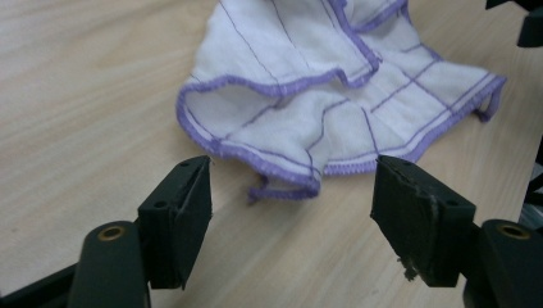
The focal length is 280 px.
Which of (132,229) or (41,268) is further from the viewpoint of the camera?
(41,268)

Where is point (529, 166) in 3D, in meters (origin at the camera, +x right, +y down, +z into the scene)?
(0.206, 0.009, 0.220)

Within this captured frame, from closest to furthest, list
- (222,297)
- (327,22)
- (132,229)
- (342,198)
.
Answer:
(132,229) → (222,297) → (342,198) → (327,22)

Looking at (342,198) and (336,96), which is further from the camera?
(336,96)

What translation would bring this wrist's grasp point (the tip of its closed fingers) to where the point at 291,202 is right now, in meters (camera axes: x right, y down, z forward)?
(0.001, 0.017, 0.031)

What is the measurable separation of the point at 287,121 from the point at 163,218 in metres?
0.097

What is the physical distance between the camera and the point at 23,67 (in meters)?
0.137

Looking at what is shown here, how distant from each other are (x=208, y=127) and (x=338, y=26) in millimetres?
136

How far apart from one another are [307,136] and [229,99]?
1.83 inches

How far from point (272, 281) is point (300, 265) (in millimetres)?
16

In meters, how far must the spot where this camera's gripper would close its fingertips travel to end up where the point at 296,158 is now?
0.023

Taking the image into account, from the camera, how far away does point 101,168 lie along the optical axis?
0.409 feet

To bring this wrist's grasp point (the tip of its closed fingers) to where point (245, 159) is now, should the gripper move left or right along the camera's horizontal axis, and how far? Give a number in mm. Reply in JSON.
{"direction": "left", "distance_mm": 22}

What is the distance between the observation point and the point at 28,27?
0.488 ft

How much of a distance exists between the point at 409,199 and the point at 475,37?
331 millimetres

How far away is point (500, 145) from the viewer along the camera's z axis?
222 millimetres

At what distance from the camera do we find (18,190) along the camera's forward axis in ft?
0.364

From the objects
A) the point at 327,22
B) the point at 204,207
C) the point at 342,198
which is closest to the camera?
the point at 204,207

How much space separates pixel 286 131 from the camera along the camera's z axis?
14.5 centimetres

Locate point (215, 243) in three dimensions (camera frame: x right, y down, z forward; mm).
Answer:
(-25, 39, 124)

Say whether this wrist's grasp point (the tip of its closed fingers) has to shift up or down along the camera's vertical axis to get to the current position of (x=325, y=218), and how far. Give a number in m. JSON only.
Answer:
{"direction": "down", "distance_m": 0.026}

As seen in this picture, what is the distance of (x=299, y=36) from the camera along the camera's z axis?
0.657ft

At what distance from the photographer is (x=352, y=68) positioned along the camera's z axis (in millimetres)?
197

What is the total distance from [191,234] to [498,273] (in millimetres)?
70

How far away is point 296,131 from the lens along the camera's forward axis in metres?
0.146

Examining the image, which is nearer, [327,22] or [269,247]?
[269,247]

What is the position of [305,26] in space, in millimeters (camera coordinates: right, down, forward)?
(25, -93, 202)
